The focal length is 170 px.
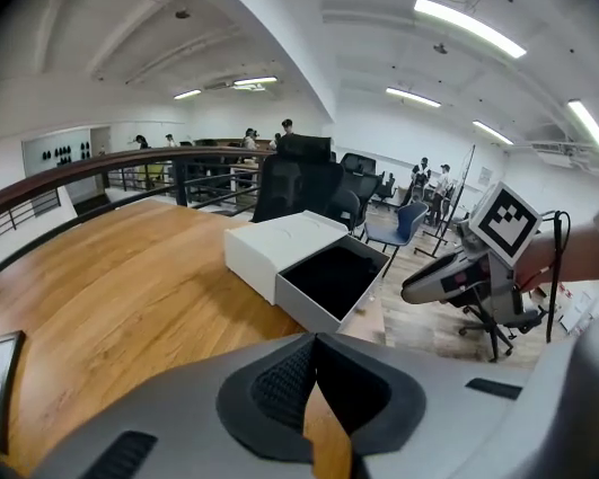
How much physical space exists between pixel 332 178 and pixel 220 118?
6053mm

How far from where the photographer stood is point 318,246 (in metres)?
0.32

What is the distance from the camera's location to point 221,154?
1.20 metres

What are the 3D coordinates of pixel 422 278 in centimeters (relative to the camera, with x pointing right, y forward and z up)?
(16.4, 19.0, -5.2)

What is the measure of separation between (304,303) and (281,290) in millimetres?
43

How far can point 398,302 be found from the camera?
1.33m

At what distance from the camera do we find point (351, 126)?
4085mm

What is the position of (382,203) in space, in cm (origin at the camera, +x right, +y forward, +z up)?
(244.9, 464.0, 110.1)

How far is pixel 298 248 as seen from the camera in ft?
0.99

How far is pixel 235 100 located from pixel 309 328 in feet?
21.28

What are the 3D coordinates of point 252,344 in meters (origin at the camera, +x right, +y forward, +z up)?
(-0.066, 0.202, -0.140)

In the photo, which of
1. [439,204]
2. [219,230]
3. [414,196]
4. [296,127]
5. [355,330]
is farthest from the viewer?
[296,127]

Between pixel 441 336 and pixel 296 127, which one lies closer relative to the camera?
pixel 441 336

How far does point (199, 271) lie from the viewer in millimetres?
320

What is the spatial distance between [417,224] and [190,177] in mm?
3585

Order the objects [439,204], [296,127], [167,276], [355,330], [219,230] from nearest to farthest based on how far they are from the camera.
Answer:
[355,330] < [167,276] < [219,230] < [439,204] < [296,127]

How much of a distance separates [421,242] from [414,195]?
182.3cm

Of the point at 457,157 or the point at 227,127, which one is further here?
the point at 227,127

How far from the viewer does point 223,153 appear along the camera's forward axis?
121.1cm

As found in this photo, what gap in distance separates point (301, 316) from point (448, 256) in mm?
231

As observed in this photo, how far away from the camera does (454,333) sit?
0.98m

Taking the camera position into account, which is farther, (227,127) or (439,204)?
(227,127)

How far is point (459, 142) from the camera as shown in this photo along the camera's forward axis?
10.494ft
